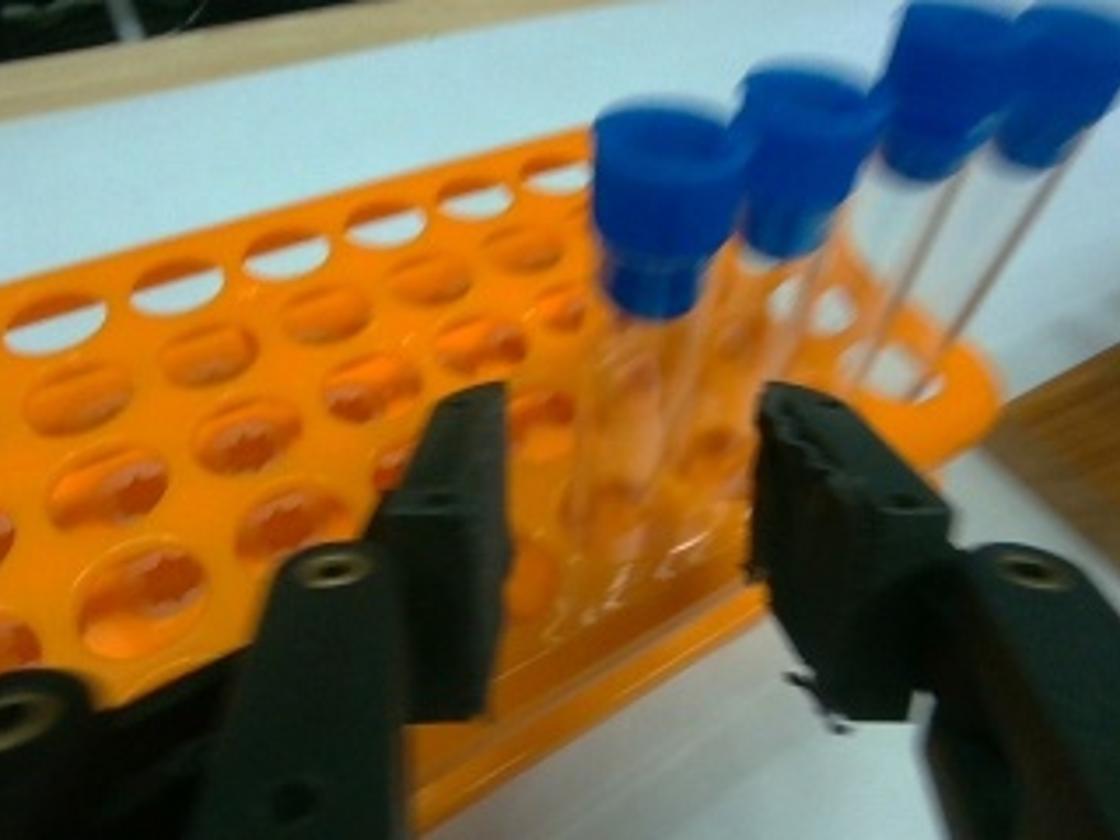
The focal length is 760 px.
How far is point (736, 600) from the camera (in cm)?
13.9
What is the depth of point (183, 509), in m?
0.121
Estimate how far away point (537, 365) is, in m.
0.145
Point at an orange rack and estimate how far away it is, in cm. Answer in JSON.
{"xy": [134, 421], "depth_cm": 13.1}
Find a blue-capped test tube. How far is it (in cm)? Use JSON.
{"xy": [670, 152], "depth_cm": 6.8}
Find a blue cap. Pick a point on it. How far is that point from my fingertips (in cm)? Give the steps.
Where the fingertips would meet: at (628, 472), depth ~ 11.4 cm
Blue cap: at (813, 117), depth ~ 8.3 cm
Ahead = object depth - fingertip depth = 8.3 - 11.4 = -3.1 cm
Right of the fingertips ~ 1.8 cm
Down from the fingertips ~ -4.1 cm
Straight-line distance = sqrt(ahead**2 + right**2 + down**2) = sqrt((-3.1)**2 + 1.8**2 + (-4.1)**2) = 5.4 cm
